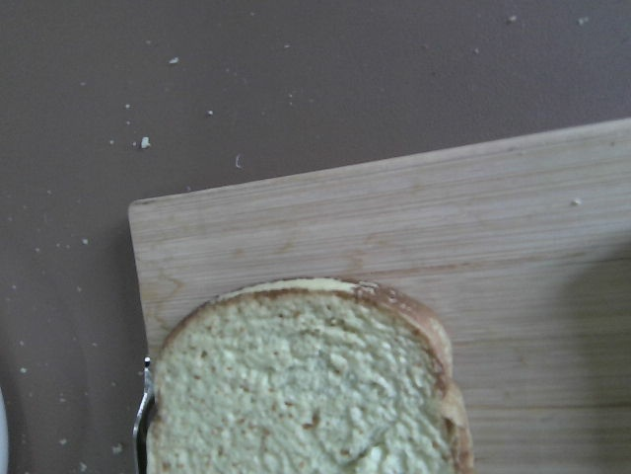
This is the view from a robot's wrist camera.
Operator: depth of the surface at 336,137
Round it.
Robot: 18 centimeters
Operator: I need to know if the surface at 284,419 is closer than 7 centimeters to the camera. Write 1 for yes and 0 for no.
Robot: 0
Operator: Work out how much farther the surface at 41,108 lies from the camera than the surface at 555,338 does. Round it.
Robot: 7 centimeters
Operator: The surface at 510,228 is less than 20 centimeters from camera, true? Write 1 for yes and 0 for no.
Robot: 1
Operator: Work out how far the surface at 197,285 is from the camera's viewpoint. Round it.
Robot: 18 centimeters
